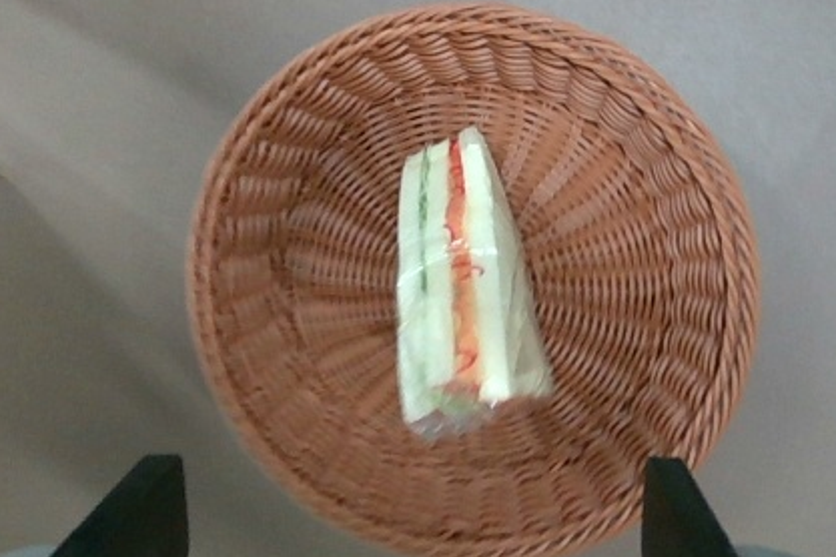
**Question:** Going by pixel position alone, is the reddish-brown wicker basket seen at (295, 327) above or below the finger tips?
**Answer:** above

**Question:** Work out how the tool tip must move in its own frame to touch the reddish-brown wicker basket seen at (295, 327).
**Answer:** 0.093 m to the left; 0.059 m down; 0.284 m forward

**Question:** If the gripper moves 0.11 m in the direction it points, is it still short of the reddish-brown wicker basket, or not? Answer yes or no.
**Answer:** yes

